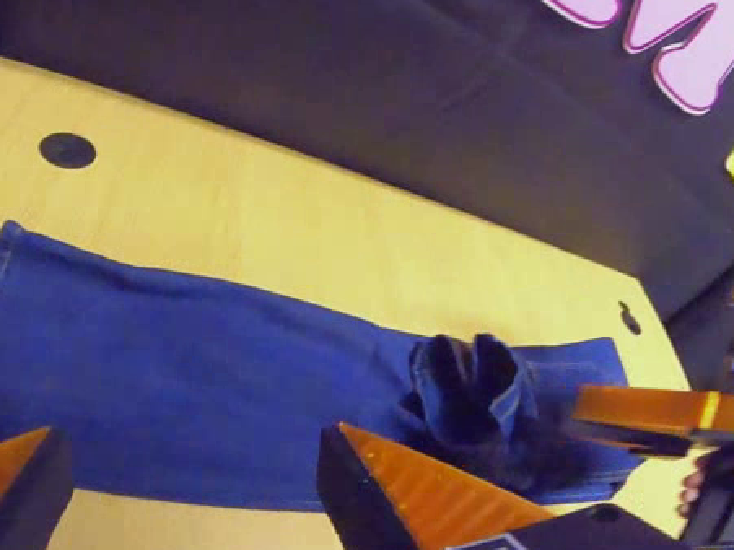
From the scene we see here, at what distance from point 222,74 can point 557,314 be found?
0.54m

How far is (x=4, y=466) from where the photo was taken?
103 mm

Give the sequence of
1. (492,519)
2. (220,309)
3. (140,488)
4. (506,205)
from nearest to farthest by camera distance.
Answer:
(492,519) < (140,488) < (220,309) < (506,205)

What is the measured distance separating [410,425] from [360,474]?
0.955 ft

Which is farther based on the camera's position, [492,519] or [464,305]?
[464,305]

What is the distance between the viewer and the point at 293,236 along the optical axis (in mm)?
488

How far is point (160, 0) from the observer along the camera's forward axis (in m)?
0.37

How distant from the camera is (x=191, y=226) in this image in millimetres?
421

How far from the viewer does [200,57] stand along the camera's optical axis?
440mm

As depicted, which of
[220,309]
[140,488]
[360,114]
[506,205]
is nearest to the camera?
[140,488]

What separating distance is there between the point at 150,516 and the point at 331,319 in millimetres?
237

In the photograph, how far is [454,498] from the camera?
11.8 cm

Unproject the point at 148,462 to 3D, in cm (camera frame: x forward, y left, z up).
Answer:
(27.2, 11.9, -13.1)

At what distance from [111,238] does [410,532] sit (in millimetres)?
348

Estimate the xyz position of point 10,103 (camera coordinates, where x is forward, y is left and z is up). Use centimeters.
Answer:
(38.5, 33.4, 18.4)

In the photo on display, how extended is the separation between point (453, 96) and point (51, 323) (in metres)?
0.45

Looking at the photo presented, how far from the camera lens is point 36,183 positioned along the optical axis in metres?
0.35

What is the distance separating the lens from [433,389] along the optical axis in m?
0.45

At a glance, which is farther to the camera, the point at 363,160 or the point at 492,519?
the point at 363,160

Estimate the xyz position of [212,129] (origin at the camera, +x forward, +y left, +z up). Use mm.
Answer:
(527, 164, 180)

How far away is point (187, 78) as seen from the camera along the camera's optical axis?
0.46 meters

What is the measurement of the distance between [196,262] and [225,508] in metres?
0.22

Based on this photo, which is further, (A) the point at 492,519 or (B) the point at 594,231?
(B) the point at 594,231
